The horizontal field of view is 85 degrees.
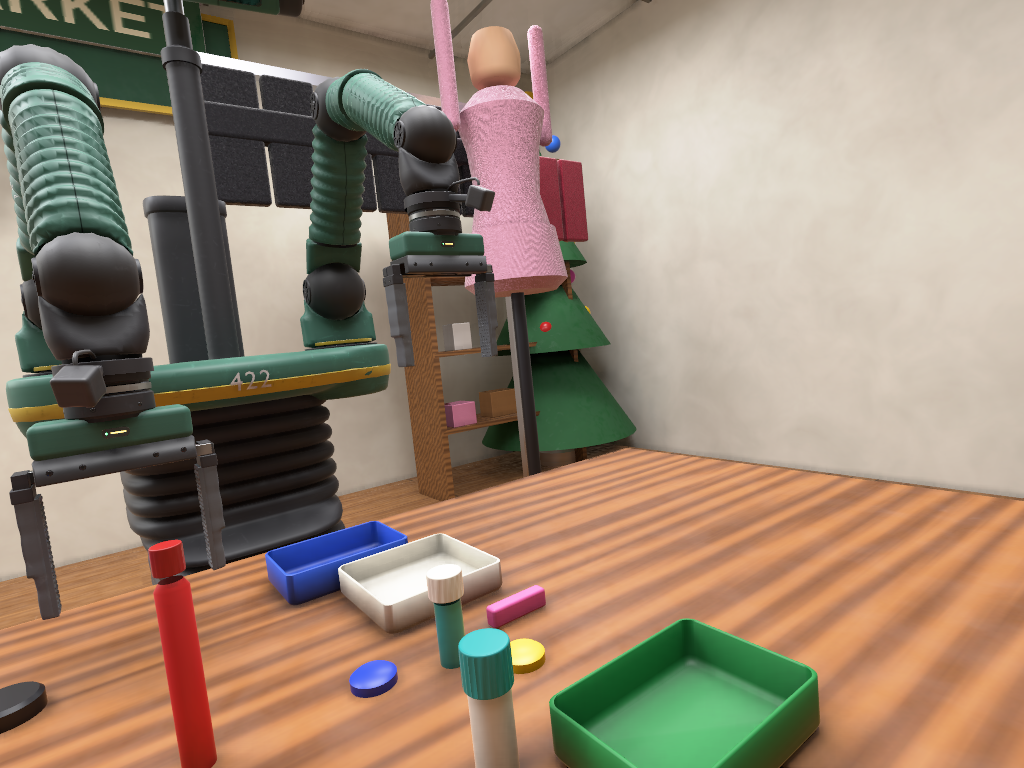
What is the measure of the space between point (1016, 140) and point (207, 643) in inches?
141.49

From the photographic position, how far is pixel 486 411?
13.083ft

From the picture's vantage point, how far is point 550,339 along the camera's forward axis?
3994 millimetres

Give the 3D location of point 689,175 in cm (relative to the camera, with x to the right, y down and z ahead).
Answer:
(126.2, -148.2, 395.8)

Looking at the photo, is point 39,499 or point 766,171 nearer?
point 39,499

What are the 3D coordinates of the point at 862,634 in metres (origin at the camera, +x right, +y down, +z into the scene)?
(0.271, 0.194, 0.431)

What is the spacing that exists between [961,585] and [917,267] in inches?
122.74

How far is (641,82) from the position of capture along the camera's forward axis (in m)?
4.180

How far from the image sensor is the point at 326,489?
100.5cm

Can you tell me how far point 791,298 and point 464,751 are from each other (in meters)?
3.696

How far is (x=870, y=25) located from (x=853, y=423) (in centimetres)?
217.4

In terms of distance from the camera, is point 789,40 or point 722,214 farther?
point 722,214

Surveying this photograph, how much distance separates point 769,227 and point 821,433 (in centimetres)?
133.7

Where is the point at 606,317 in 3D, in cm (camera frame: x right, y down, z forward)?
(81.1, -57.1, 478.1)

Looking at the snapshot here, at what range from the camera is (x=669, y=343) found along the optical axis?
4.288 metres

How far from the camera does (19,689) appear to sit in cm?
44.6

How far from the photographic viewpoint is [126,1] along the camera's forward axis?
3204 mm

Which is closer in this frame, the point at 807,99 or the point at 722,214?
the point at 807,99

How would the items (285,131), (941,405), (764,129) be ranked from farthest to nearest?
(764,129)
(941,405)
(285,131)

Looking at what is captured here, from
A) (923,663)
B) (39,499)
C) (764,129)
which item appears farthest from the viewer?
(764,129)

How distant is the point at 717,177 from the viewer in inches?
149.15

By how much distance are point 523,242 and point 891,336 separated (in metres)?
2.149

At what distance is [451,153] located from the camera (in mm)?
679
